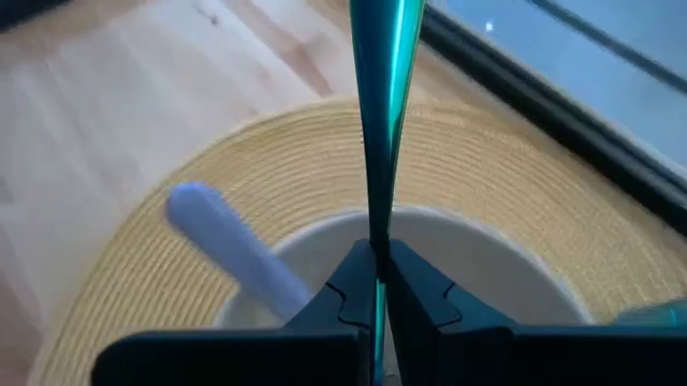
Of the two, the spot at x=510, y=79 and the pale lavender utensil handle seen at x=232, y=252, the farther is the spot at x=510, y=79.
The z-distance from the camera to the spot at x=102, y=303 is twenty centimetres.
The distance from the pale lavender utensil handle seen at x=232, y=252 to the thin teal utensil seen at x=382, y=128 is eight centimetres.
